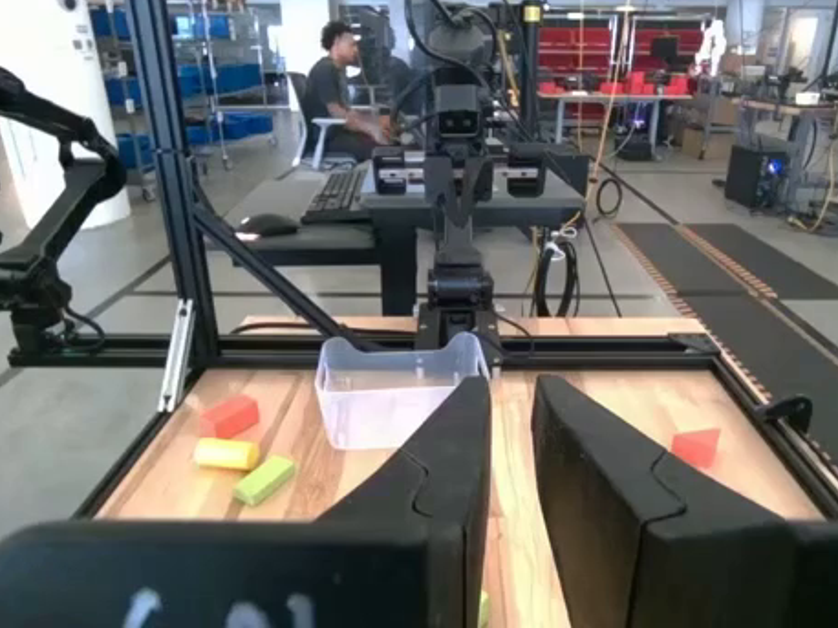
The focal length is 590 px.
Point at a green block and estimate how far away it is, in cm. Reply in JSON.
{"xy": [271, 473], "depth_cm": 61.2}
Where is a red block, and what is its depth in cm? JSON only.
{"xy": [231, 416], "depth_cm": 68.4}
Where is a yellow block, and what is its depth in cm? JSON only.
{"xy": [218, 453], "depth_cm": 63.3}
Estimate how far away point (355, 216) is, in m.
1.251
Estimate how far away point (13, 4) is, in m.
3.128
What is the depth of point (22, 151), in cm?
338.3
